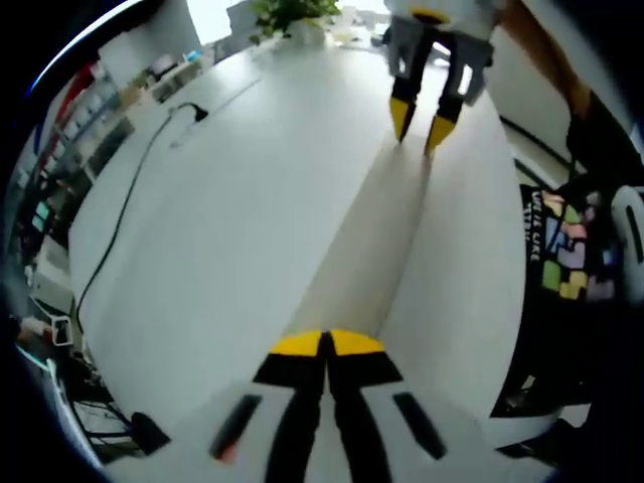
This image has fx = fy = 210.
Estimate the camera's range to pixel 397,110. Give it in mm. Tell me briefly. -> Approximately 167 mm.
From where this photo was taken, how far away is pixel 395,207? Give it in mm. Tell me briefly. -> 186 mm, roughly.
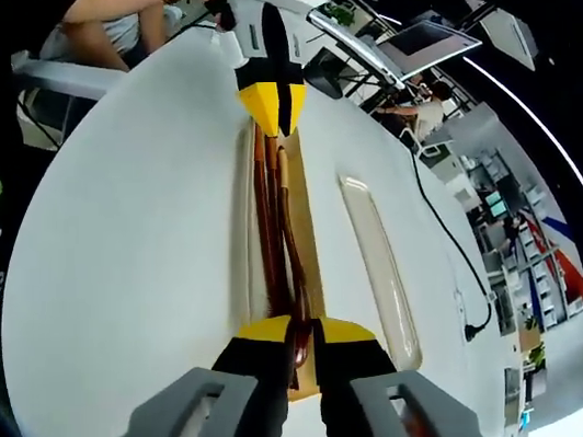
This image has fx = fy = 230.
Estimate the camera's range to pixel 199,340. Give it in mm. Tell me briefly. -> Approximately 109 mm.
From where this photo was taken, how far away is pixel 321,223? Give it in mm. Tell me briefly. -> 214 mm, roughly.
